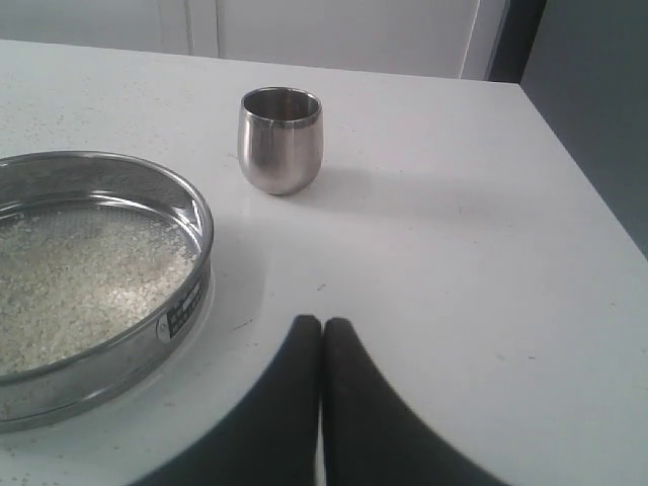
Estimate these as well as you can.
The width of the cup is 2.8 inches.
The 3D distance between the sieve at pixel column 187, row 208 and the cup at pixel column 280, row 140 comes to 3.6 inches.
